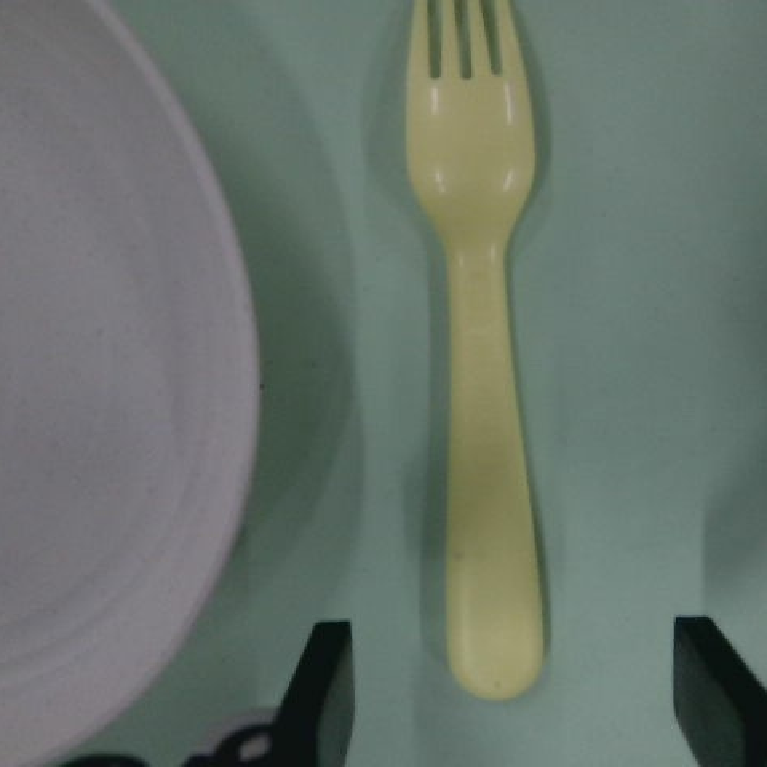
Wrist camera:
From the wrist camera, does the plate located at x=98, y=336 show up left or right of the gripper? Left
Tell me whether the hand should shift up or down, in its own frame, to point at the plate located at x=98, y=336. Up
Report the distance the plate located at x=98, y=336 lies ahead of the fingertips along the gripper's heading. 0.4 in
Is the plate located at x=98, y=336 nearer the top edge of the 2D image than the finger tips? Yes
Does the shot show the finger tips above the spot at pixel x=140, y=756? Yes
